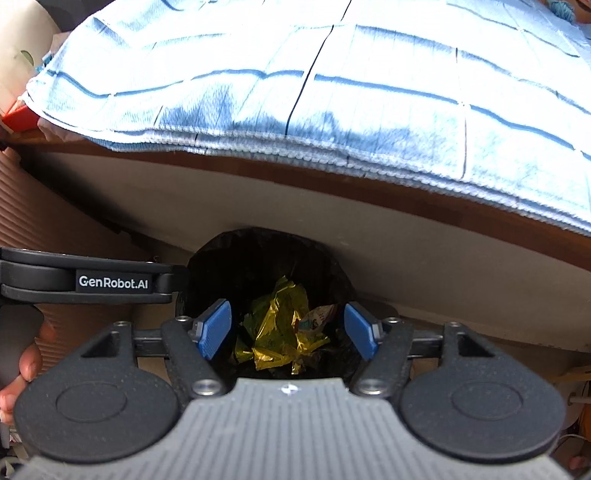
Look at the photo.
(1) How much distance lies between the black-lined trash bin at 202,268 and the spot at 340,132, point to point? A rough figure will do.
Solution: 366mm
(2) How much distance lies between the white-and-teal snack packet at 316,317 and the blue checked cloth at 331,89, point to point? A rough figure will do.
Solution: 388mm
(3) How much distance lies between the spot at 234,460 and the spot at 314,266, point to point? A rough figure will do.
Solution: 412mm
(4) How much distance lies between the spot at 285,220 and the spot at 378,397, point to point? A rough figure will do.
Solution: 329mm
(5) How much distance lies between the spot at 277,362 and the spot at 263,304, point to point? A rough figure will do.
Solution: 112mm
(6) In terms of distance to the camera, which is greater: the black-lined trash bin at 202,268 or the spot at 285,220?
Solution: The black-lined trash bin at 202,268
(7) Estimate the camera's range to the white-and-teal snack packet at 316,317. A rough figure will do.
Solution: 479mm
